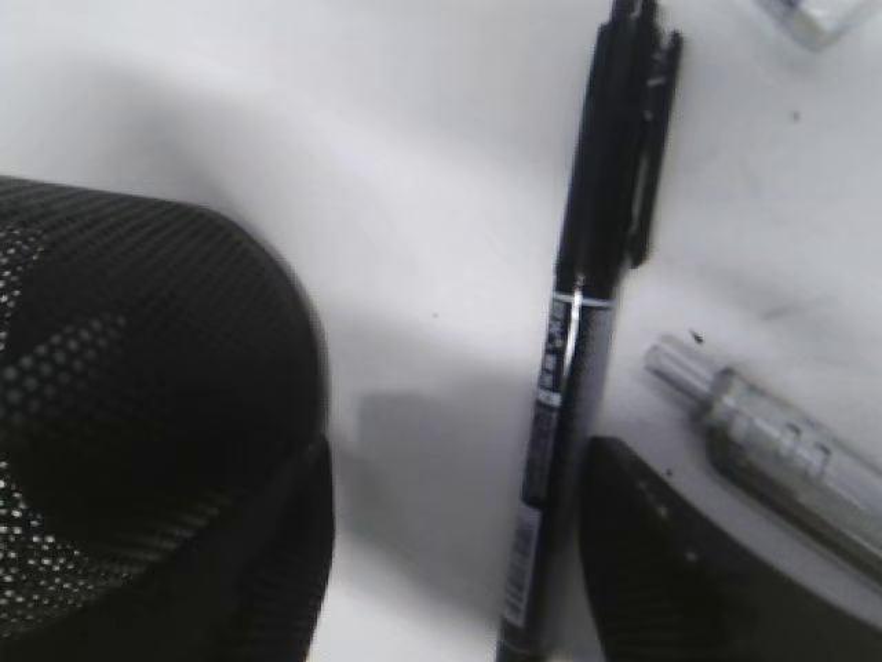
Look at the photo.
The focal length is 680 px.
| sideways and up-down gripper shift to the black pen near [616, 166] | right 2.6 cm, up 5.7 cm |
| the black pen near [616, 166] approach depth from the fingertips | 1.4 cm |
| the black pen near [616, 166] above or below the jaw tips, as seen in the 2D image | above |
